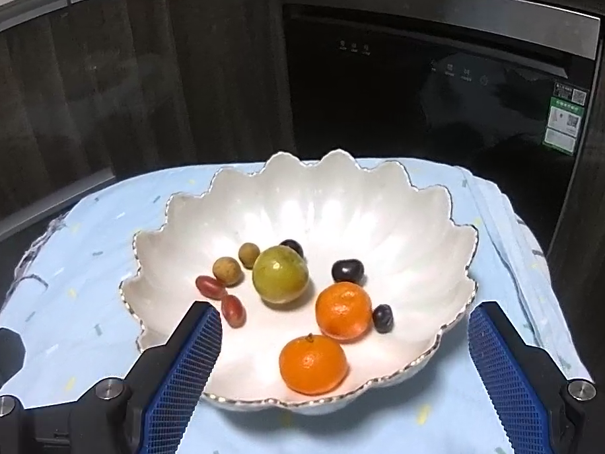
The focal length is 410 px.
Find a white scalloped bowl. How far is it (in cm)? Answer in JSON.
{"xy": [340, 208], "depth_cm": 41.5}
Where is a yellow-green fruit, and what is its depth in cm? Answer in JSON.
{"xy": [281, 274], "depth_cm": 31.8}
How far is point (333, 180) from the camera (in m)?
0.42
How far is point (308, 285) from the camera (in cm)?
35.8
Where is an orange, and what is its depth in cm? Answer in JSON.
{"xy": [314, 367], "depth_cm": 25.1}
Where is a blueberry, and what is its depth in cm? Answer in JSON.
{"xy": [380, 316], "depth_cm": 30.1}
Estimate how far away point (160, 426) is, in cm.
7.0
